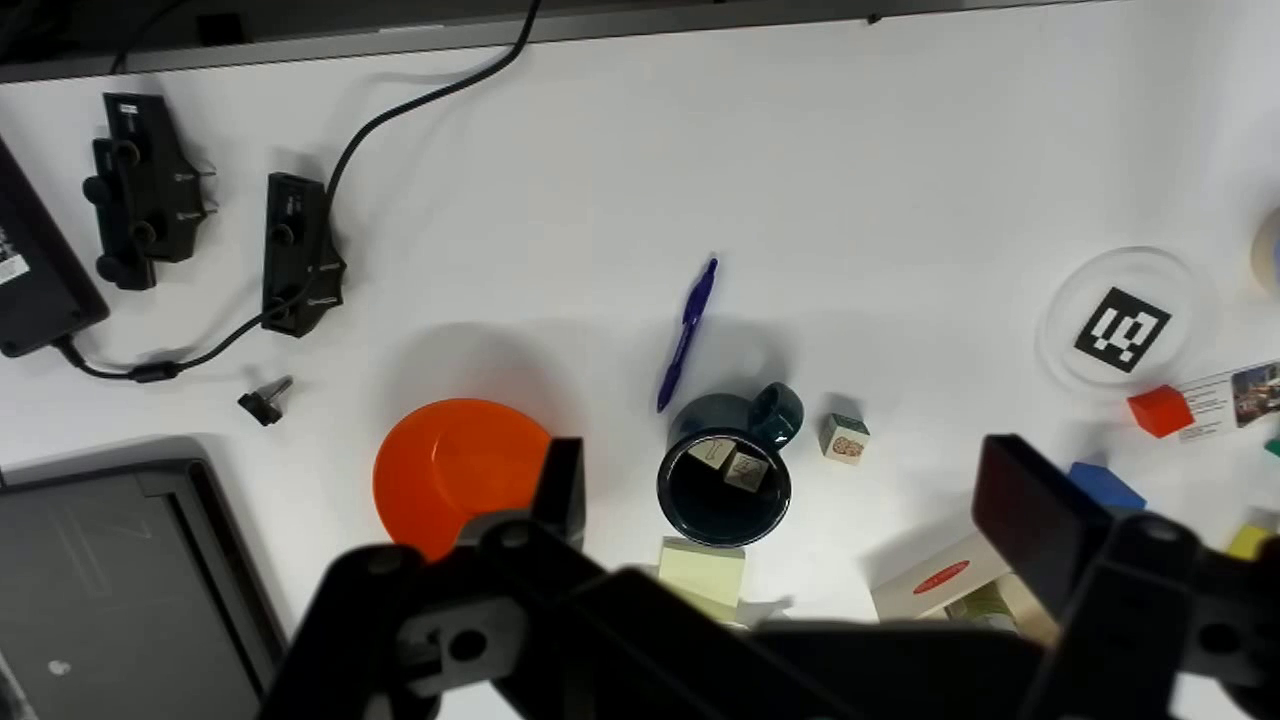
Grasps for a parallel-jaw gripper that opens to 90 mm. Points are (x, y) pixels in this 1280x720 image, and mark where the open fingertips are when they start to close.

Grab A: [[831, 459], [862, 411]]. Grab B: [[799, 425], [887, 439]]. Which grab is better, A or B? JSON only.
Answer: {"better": "A", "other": "blocked"}

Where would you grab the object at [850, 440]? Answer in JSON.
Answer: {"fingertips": [[826, 469], [868, 400]]}

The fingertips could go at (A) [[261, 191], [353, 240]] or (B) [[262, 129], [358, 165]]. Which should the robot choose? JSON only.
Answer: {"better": "A", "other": "off_balance"}

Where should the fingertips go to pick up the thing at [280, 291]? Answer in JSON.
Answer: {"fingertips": [[272, 167], [348, 213]]}

